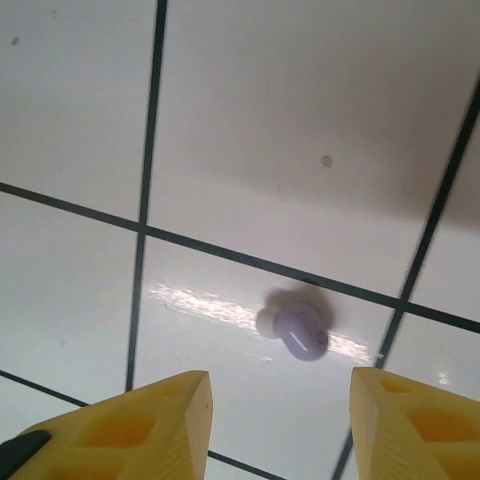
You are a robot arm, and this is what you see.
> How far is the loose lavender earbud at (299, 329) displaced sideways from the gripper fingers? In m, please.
0.007 meters to the right
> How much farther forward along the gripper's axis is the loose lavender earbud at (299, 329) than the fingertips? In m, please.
0.039 meters
